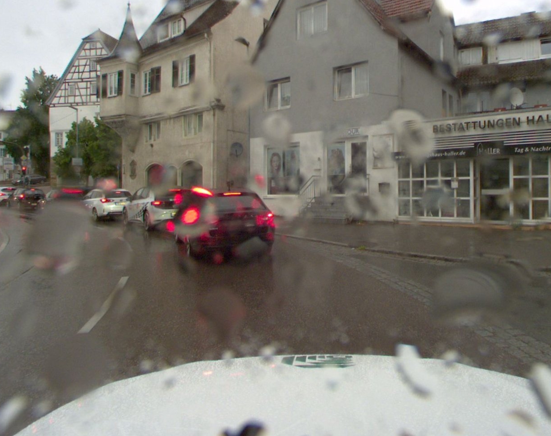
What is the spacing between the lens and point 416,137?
1532 centimetres

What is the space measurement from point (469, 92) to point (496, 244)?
628 inches

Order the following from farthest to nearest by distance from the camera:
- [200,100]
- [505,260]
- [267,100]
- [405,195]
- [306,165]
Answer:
[200,100] > [267,100] > [306,165] > [405,195] > [505,260]

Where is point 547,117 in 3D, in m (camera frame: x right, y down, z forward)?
(8.37, -3.02, 12.50)

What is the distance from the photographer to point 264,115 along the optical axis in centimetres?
2001

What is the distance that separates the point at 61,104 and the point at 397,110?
165 ft

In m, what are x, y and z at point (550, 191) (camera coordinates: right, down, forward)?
(8.20, -0.77, 12.23)

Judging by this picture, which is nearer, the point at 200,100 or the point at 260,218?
the point at 260,218

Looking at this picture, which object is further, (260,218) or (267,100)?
(267,100)

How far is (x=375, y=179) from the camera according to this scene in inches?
646

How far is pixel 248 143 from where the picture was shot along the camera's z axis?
2455 centimetres

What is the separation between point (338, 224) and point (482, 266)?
7750mm

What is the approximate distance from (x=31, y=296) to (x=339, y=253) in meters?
5.74

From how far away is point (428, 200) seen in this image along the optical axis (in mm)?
16569

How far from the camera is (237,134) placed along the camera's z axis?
2372 centimetres

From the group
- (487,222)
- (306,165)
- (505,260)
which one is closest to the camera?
(505,260)

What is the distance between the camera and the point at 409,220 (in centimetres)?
1523

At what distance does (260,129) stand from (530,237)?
12.7m

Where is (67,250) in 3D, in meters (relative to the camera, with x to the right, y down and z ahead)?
(-5.14, 0.78, 11.52)

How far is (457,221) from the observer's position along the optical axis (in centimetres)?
1410

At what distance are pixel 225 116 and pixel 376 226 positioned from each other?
417 inches

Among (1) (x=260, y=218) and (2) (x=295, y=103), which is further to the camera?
(2) (x=295, y=103)

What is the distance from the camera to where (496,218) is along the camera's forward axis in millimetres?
16401
